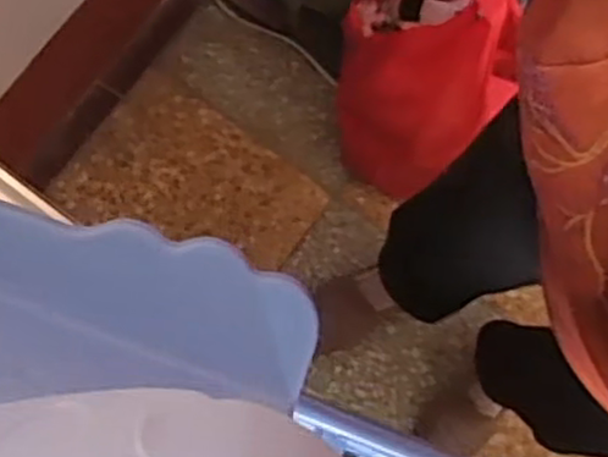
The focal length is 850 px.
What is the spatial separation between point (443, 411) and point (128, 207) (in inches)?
23.99

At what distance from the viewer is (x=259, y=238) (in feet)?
4.747

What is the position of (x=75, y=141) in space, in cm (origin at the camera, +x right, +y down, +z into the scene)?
(-42.2, -16.0, 151.9)

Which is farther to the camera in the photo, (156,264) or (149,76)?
(149,76)

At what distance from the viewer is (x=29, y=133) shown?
4.807 ft

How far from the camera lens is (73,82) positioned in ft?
4.810

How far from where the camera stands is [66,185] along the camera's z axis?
1.431 metres

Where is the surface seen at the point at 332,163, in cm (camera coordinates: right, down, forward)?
(4.8, -11.7, 151.4)

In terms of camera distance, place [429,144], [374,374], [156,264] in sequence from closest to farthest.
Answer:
[156,264] → [429,144] → [374,374]

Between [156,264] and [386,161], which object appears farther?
[386,161]

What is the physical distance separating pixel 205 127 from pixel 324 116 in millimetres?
214

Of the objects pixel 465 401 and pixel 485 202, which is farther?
pixel 465 401

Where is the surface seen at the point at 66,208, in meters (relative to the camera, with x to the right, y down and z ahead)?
(-0.407, -0.033, 1.422)

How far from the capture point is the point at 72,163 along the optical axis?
1443mm

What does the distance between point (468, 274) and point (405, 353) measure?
27.4 cm

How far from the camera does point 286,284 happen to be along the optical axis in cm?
25.2

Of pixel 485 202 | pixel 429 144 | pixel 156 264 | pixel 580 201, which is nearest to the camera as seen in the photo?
pixel 156 264

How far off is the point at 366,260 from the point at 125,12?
1.979ft

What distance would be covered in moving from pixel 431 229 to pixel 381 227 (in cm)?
33.3

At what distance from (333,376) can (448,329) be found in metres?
0.213

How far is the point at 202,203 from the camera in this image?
57.71 inches

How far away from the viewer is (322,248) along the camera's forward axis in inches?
57.99

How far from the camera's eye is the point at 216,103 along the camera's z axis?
4.958 feet
